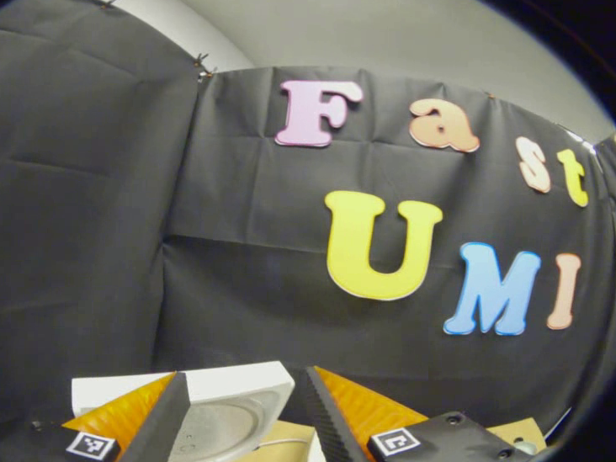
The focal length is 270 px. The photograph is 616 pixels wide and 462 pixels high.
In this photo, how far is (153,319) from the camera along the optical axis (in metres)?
0.73

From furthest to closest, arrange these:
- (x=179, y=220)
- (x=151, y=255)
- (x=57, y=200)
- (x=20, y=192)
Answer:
(x=179, y=220) → (x=151, y=255) → (x=57, y=200) → (x=20, y=192)

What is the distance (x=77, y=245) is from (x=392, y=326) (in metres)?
0.92

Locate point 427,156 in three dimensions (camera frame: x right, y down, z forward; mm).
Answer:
(406, -277, 795)

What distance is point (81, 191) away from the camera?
496 millimetres

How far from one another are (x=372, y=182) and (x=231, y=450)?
0.83m

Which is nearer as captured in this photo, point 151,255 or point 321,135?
point 151,255

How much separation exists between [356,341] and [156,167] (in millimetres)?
878

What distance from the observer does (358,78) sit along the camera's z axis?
866mm

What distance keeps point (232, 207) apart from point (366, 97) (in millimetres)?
664

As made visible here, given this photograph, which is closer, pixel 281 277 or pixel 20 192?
pixel 20 192

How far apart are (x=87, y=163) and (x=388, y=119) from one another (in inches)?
36.75

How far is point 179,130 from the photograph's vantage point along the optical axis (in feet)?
2.71

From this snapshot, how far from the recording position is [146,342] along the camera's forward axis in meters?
0.69

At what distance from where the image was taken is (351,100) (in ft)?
2.81

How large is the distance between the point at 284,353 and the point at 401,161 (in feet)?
2.56

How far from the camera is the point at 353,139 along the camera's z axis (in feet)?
2.76

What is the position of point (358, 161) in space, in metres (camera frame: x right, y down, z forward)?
(0.169, -0.247, 0.821)

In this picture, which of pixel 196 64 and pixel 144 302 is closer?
pixel 144 302

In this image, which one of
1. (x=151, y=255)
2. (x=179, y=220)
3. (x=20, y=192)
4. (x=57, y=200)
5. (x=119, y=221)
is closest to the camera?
(x=20, y=192)

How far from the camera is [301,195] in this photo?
0.82m

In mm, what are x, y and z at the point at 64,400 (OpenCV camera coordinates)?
(-648, 539, 361)

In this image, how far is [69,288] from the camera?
461mm
